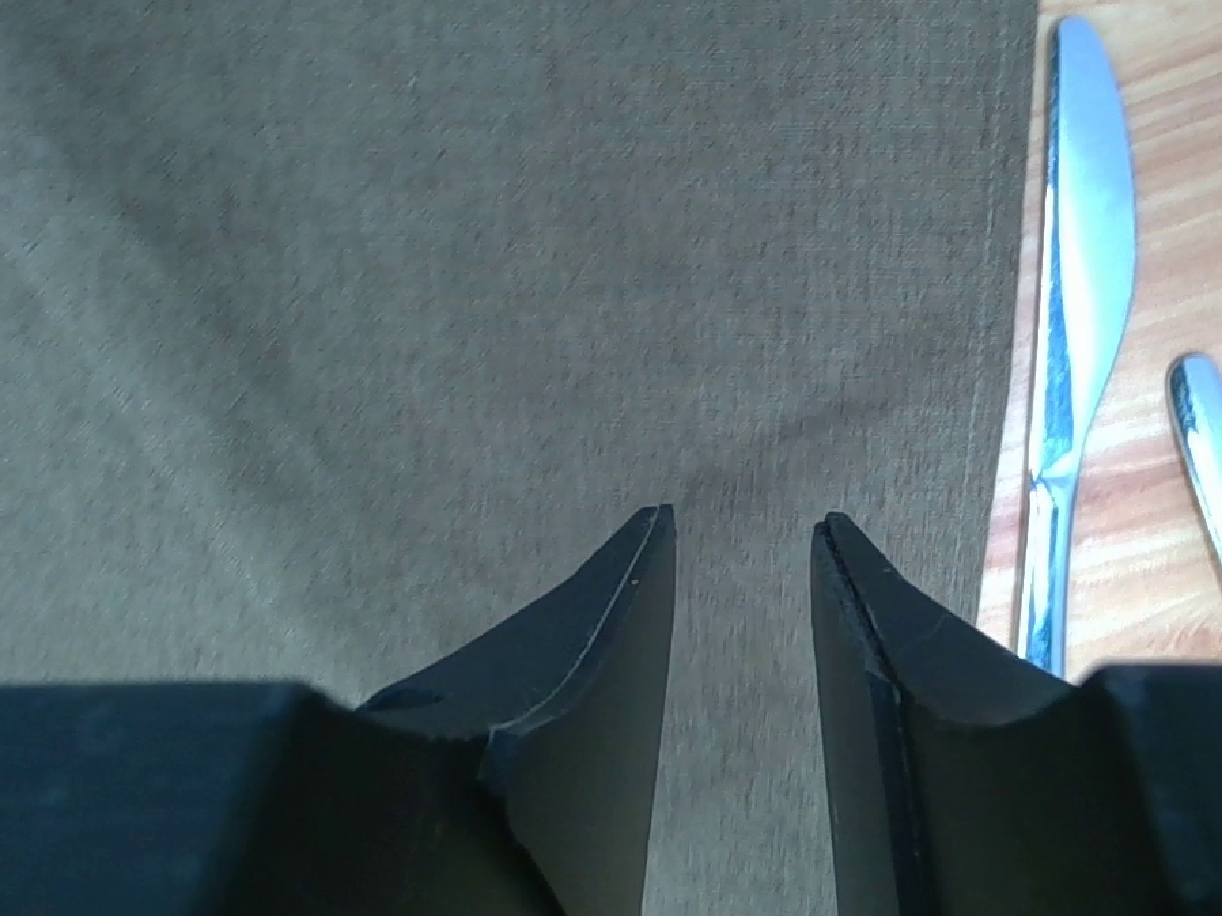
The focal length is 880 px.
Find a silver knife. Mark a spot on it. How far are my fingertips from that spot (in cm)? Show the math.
Where the fingertips would meet: at (738, 524), depth ≈ 14.9 cm
Silver knife: at (1088, 163), depth ≈ 21.1 cm
Ahead = object depth - fingertip depth = 21.1 - 14.9 = 6.2 cm
Right of the fingertips ≈ 8.4 cm
Down from the fingertips ≈ -8.0 cm
Total distance = sqrt(ahead^2 + right^2 + down^2) = sqrt(6.2^2 + 8.4^2 + (-8.0)^2) = 13.2 cm
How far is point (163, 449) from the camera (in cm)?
25.5
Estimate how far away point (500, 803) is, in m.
0.052
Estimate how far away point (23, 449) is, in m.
0.259
